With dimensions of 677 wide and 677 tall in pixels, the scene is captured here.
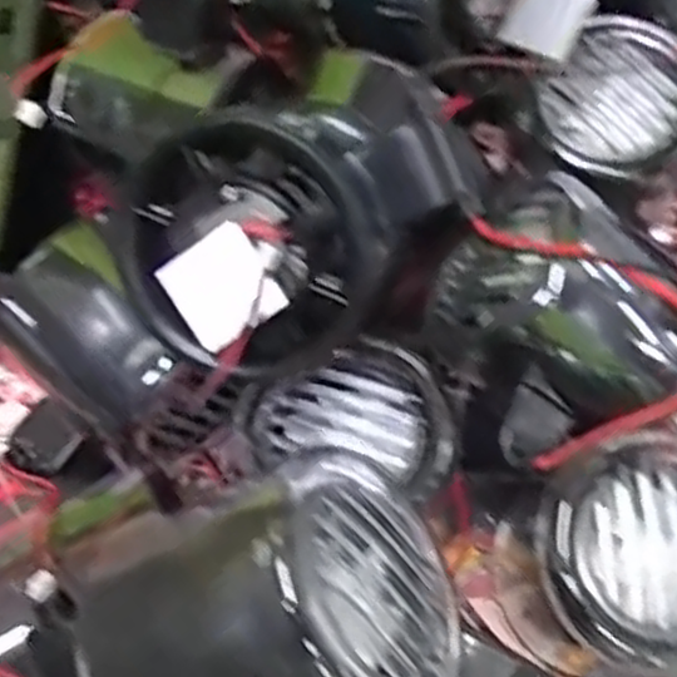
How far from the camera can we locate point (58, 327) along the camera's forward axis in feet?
0.820

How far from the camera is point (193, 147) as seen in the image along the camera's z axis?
0.632 feet

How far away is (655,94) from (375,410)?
131 millimetres

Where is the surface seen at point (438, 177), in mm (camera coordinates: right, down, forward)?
(22, -35, 197)

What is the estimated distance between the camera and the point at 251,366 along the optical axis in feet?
0.674

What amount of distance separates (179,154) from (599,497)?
0.121 m

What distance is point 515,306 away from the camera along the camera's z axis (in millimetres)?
213

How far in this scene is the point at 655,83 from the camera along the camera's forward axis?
0.870 feet

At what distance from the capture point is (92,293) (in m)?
0.249

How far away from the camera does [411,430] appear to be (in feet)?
0.718

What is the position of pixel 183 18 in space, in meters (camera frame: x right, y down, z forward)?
(-0.043, -0.090, 0.263)

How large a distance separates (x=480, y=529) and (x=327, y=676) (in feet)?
0.352

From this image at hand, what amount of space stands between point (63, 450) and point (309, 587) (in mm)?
118

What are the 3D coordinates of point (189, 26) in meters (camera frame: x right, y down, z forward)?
(-0.042, -0.088, 0.265)

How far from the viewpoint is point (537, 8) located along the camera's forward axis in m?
0.259

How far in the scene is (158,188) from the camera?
201mm
